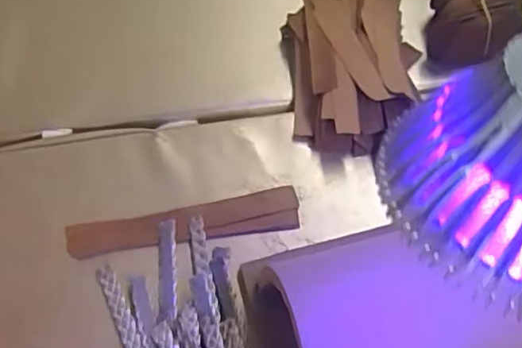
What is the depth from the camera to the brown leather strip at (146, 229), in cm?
41.9
